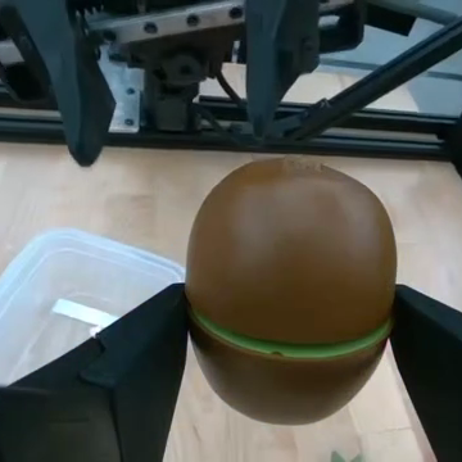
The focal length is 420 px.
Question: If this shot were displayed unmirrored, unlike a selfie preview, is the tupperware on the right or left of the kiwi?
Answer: Left

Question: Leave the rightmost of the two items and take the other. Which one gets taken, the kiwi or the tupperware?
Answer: The tupperware

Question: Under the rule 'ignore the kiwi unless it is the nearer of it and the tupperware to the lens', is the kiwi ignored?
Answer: No

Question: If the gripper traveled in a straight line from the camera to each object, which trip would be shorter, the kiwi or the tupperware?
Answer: The kiwi

